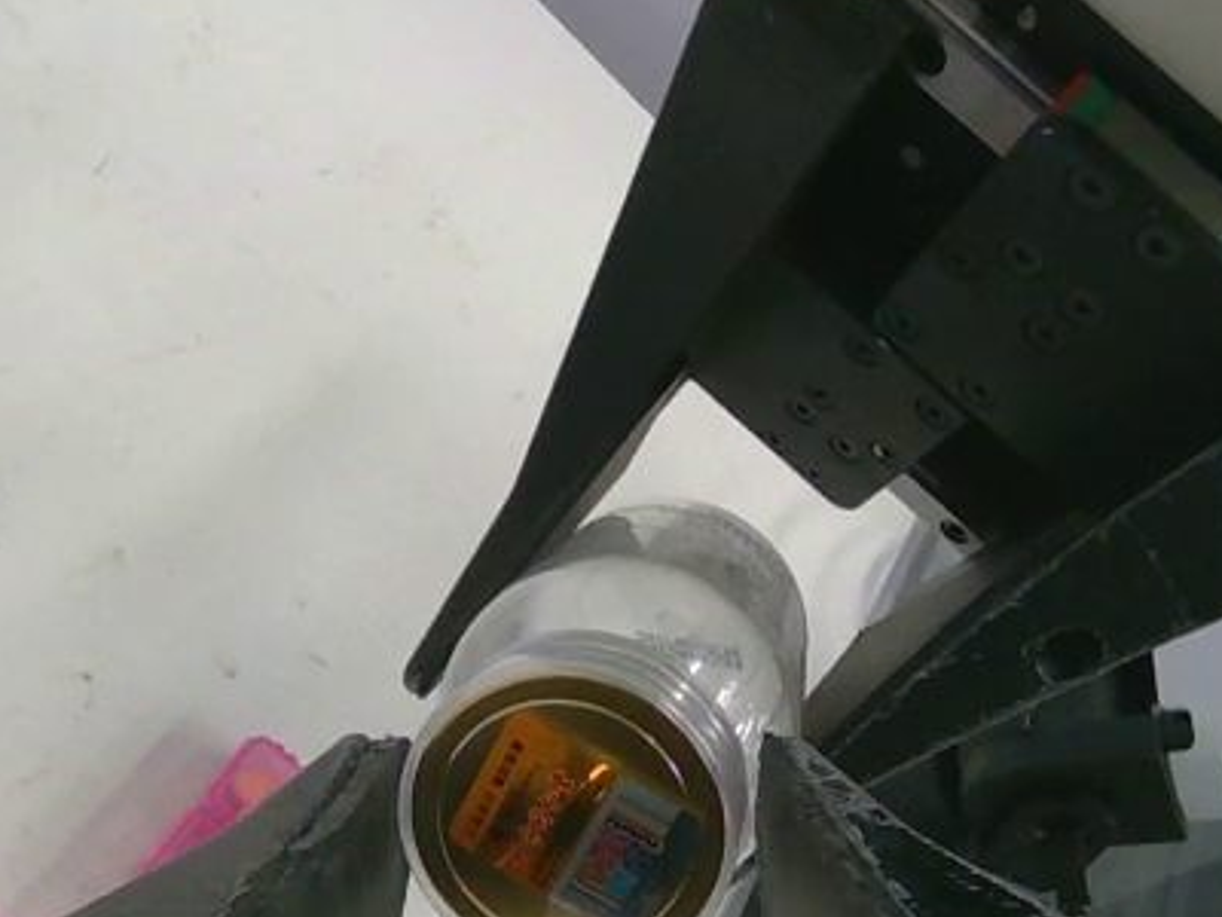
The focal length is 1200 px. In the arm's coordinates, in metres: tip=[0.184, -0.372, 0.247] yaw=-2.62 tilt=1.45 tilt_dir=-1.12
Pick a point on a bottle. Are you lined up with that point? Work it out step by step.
Bottle: pixel (609, 701)
Going straight down, the gripper lands at: (579, 759)
Offset right in the picture ≈ -0.006 m, ignoring height (the point only appears right of the landing spot because of the viewpoint)
Offset up in the picture ≈ -0.001 m
Picture right, in the arm's axes = (cos(yaw), sin(yaw)) = (cos(-2.62), sin(-2.62)) = (-0.867, -0.498)
Picture up, in the arm's axes = (-sin(yaw), cos(yaw)) = (0.498, -0.867)
Move = offset right × picture right + offset up × picture up = -0.006 × (-0.867, -0.498) + (-0.001) × (0.498, -0.867) = (0.005, 0.004) m
Goal = tip + move = (0.184, -0.372) + (0.005, 0.004) = (0.189, -0.368) m
Distance to move = √(0.005² + 0.004²) = 0.006 m
Lined up (within 0.02 m)? 0.006 < 0.02, so yes
